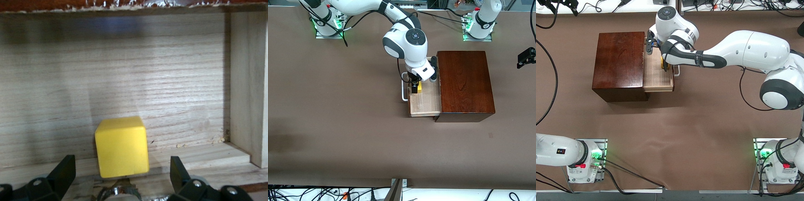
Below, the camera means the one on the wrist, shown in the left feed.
The arm's lateral step to align the jaws with the yellow block located at (122, 146) is 0.1 cm to the left.
The camera sees the yellow block located at (122, 146) at a depth of 15.2 cm.
